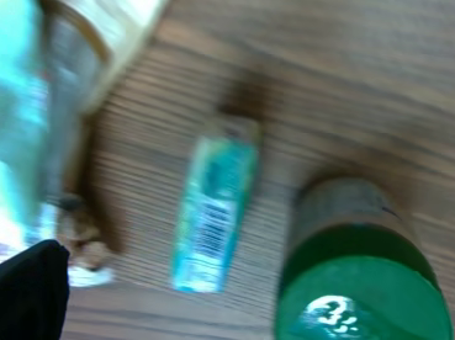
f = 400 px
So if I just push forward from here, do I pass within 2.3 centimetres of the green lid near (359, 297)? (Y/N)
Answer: N
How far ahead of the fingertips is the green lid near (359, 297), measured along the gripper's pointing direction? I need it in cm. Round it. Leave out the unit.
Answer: 3
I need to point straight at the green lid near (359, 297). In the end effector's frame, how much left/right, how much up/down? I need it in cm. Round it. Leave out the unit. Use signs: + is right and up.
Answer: (3, -5)
